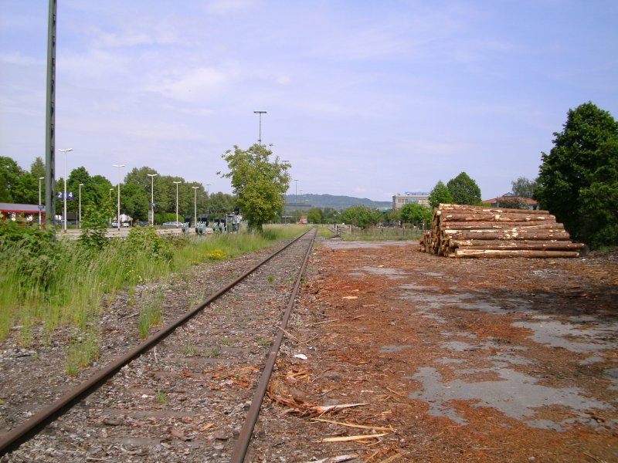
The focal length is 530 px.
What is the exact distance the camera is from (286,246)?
33.5 meters

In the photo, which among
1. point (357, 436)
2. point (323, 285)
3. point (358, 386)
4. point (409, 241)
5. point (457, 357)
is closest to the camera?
point (357, 436)

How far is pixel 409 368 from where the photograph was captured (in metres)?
6.38

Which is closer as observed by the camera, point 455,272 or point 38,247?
point 38,247

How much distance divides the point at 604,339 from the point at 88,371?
6957 millimetres

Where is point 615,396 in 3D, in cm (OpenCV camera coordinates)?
(302, 163, 523)

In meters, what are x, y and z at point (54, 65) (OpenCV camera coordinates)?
(-5.33, -3.49, 11.10)

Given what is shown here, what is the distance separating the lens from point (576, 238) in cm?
3184

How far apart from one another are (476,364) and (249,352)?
2.89 metres

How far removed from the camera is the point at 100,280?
39.5 ft

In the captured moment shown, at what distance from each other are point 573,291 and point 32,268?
1179 centimetres

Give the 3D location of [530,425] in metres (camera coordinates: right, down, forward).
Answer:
(1.90, 1.67, 4.55)

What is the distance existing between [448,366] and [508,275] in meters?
10.8

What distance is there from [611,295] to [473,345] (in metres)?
6.06

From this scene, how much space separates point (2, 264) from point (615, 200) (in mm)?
25890

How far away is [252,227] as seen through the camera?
136 ft

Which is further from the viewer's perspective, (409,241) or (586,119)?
(409,241)

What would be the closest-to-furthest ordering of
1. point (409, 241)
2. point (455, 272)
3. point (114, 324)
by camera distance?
1. point (114, 324)
2. point (455, 272)
3. point (409, 241)

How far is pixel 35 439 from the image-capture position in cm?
408

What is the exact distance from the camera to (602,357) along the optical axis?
6.68m

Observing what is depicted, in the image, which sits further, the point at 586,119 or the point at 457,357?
the point at 586,119

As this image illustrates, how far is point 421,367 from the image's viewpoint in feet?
21.0

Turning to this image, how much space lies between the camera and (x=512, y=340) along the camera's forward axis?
25.3ft
